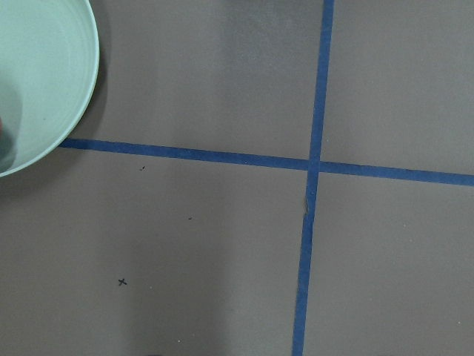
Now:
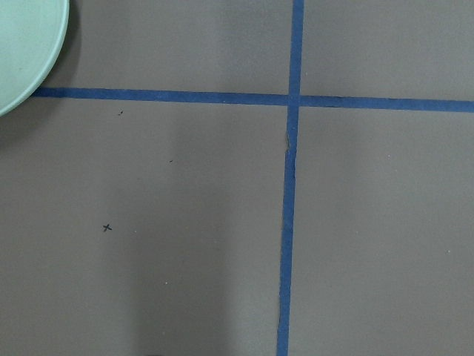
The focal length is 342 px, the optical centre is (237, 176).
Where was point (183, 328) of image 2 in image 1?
out of view
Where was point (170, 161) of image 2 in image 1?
[189, 218]
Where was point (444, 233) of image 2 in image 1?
[454, 304]
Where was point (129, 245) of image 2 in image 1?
[143, 301]
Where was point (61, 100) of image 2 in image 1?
[83, 152]
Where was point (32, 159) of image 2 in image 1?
[50, 209]
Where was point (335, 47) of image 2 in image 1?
[357, 116]
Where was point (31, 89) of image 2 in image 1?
[57, 144]
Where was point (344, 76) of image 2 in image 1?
[364, 145]
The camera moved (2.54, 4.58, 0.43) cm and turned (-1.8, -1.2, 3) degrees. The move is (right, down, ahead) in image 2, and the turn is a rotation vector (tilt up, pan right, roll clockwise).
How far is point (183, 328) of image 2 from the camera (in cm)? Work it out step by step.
Same point in image 1: out of view, so can't triangulate
Depth by eye ~ 31.2 cm
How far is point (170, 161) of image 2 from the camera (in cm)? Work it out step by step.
Same point in image 1: (189, 218)
Lens distortion: small
Without the rotation = (189, 218) rotated by (1.8, 1.2, -3) degrees = (198, 209)
Shift in y = 209 - 161 = 48 px
Pixels from centre = 209 - 176 = 33 px
Depth = (focal length * move down - pixels from centre * move ahead) / shift = (342 * 4.58 - 33 * 0.43) / 48 = (1566.36 - 14.19) / 48 = 1552.17 / 48 = 32.3 cm
